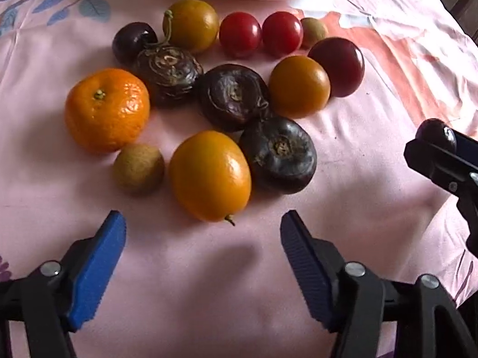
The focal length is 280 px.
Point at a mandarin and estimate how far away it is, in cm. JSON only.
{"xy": [107, 108], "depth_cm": 12.2}
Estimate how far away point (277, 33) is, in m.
0.17
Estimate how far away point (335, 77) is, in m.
0.15
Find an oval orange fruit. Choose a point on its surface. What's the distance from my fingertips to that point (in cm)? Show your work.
Where the fingertips would meet: pixel (202, 214), depth ≈ 13.1 cm
Oval orange fruit: pixel (210, 175), depth ≈ 11.3 cm
Forward = object depth - fingertip depth = 11.3 - 13.1 = -1.8 cm
Right of the fingertips ≈ 0.3 cm
Down from the fingertips ≈ -2.1 cm
Total distance = sqrt(forward^2 + right^2 + down^2) = sqrt((-1.8)^2 + 0.3^2 + (-2.1)^2) = 2.8 cm
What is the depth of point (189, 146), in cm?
12.0
